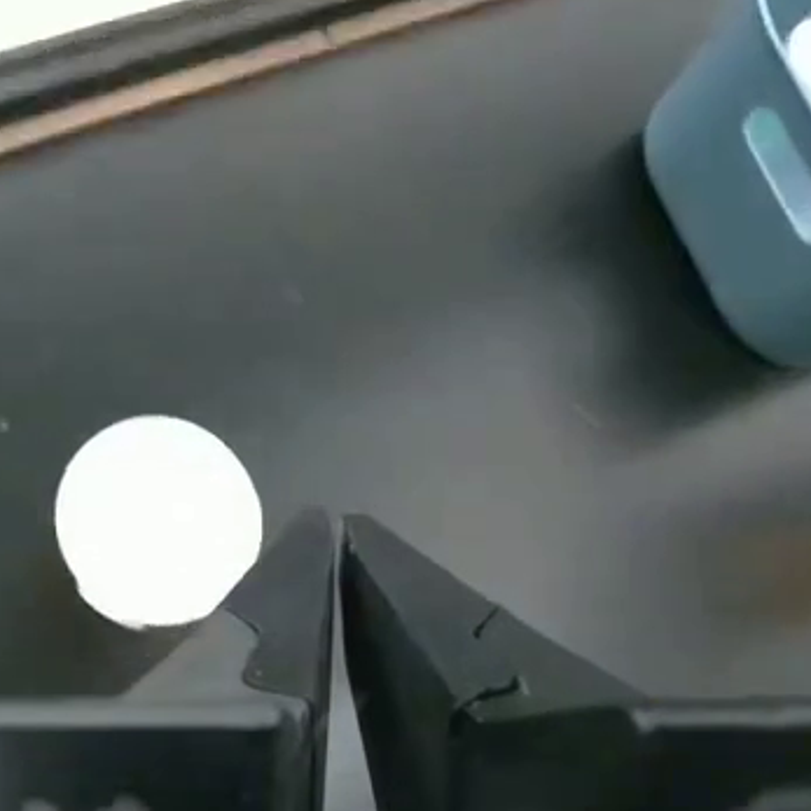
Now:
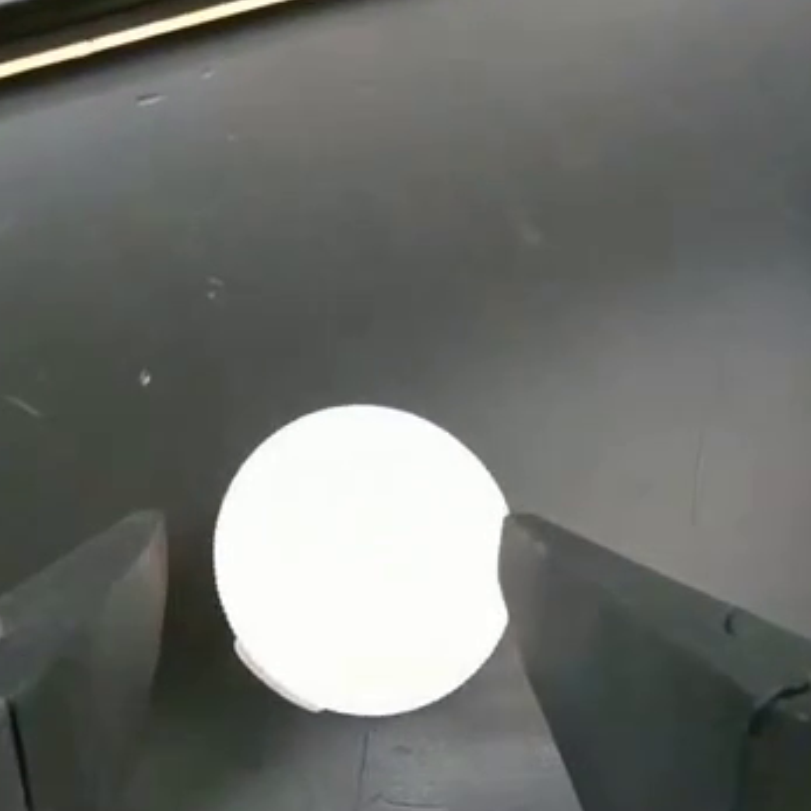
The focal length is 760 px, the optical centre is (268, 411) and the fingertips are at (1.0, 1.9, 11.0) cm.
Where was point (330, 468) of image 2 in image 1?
[135, 467]
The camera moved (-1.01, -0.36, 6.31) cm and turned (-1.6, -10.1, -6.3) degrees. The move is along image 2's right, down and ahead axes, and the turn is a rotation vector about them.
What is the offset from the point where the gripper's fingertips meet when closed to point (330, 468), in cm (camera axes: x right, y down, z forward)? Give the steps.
In image 1: (135, 467)
Lens distortion: small
With the camera's turn undone = (135, 467) rotated by (1.6, 10.1, 6.3) degrees = (266, 438)
Shift in x = 266 - 330 = -64 px
Pixels from centre = 266 - 268 = -2 px
Depth = (focal length * move right - pixels from centre * move ahead) / shift = (760 * (-1.01) - (-2) * 6.31) / (-64) = (-767.6 - (-12.62)) / (-64) = -754.98 / (-64) = 11.8 cm
Right of the camera = (x - centre x) * depth / focal length = (330 - 268) * 11.8 / 760 = 1.0 cm
Down from the camera = (y - centre y) * depth / focal length = (468 - 411) * 11.8 / 760 = 0.9 cm
Offset = (right, down, depth) - fingertips = (1.0, 0.9, 11.8) - (1.0, 1.9, 11.0) = (0.0, -1.0, 0.8) cm
Between the fingers? maybe
